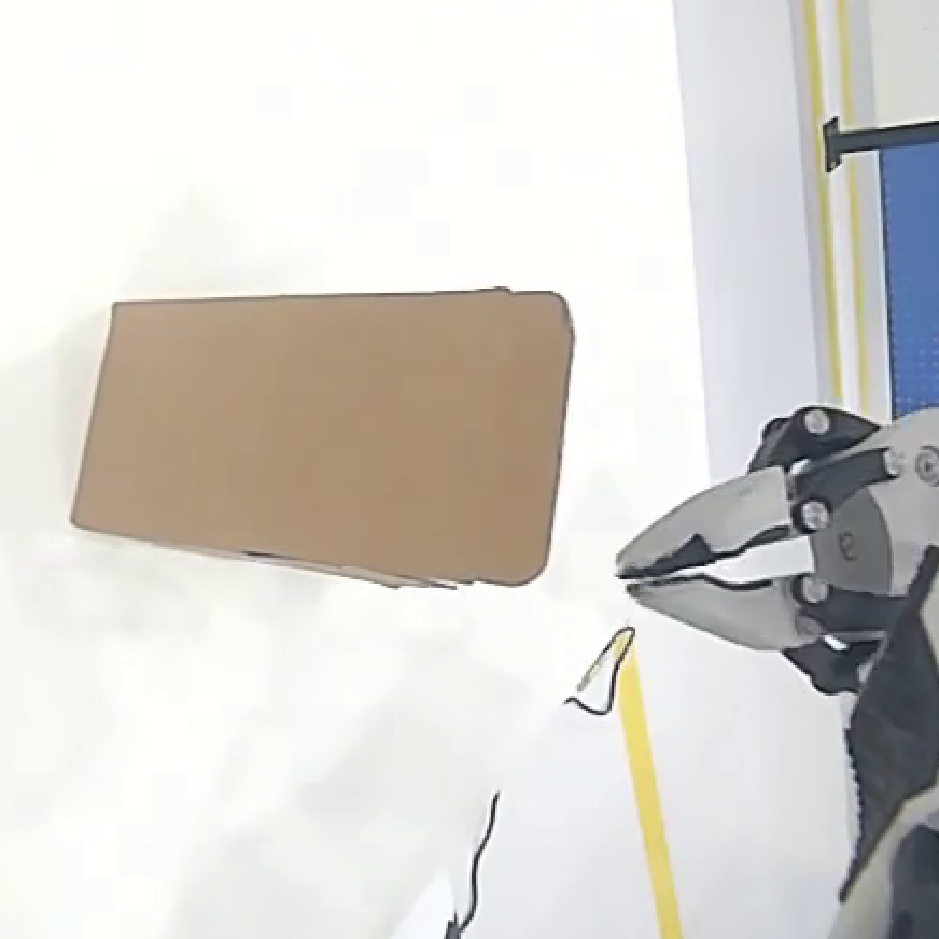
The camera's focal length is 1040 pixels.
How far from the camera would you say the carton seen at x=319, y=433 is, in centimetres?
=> Around 29.9 centimeters
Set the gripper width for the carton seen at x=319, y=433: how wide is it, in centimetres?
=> Around 8.0 centimeters
